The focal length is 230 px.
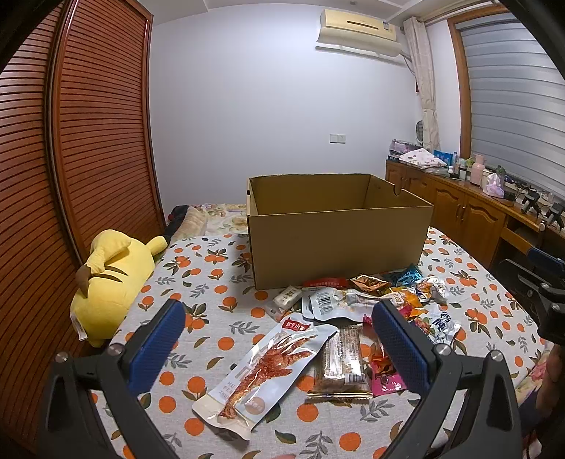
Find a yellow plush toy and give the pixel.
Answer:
(110, 282)

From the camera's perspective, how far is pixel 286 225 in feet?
0.95

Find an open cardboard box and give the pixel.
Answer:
[336, 242]

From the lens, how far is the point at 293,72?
1769 mm

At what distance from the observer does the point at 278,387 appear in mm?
176

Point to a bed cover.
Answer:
(216, 286)

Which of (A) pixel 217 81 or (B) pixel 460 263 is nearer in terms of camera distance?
(B) pixel 460 263

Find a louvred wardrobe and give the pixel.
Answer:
(80,139)

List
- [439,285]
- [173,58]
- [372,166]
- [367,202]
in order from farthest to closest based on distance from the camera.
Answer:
[372,166], [173,58], [367,202], [439,285]

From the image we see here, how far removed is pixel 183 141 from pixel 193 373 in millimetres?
2186

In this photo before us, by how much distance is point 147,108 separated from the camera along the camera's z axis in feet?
3.16

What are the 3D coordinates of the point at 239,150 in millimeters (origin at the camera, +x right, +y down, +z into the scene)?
(-407, -763, 2037)

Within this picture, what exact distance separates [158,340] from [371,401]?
0.21 metres

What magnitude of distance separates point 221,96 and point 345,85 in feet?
3.99

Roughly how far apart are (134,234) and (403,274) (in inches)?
43.09

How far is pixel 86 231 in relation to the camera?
1.869 feet

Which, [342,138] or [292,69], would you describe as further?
[342,138]

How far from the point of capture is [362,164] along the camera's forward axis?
2224 millimetres

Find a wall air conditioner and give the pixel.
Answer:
(356, 27)

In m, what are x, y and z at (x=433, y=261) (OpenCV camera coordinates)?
(0.311, 0.063, 0.382)

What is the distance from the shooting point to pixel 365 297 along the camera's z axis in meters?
0.28

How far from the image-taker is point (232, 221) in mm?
1289
